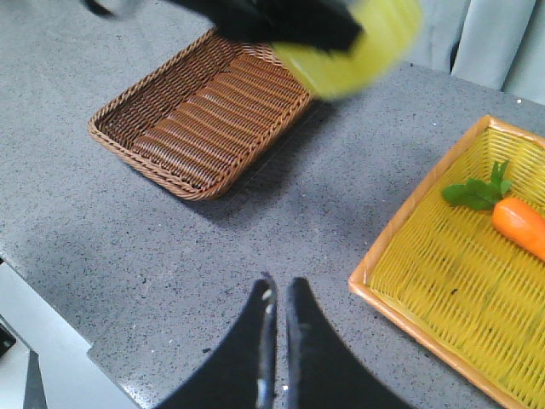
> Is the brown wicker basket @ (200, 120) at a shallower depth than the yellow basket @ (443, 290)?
no
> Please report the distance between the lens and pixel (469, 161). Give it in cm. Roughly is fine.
It's about 50 cm away.
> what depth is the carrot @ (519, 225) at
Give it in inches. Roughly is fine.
Looks like 17 in.
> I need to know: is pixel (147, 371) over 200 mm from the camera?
yes
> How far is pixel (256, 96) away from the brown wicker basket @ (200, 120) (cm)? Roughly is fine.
10 cm
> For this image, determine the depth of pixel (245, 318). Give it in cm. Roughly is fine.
I'd estimate 9 cm.
